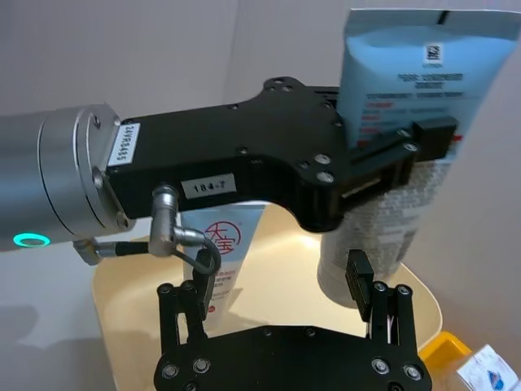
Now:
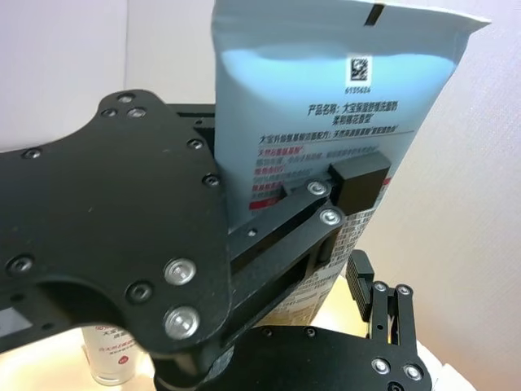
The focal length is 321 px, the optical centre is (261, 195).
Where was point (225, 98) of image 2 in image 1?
[343, 75]
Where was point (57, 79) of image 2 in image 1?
[174, 76]
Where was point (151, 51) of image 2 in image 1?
[254, 53]
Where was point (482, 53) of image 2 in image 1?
out of view
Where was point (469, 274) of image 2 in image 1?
out of view
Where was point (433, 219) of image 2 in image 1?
out of view
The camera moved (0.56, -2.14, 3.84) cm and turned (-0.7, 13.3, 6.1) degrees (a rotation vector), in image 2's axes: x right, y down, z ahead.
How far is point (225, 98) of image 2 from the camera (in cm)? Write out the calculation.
Match in image 1: (343, 75)
Lens distortion: small
Without the rotation = (343, 75) rotated by (0.7, -13.3, -6.1) degrees = (254, 70)
Disparity in x = 254 − 225 = 29 px
Pixels from centre = 254 − 261 = -7 px
Depth = (focal length × move right − pixels from centre × move ahead) / disparity = (321 × 0.56 − (-7) × 3.84) / 29 = (179.76 − (-26.88)) / 29 = 206.64 / 29 = 7.1 cm
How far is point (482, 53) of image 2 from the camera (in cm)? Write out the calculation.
Match in image 1: out of view, so can't triangulate
Depth by eye ≈ 25.2 cm
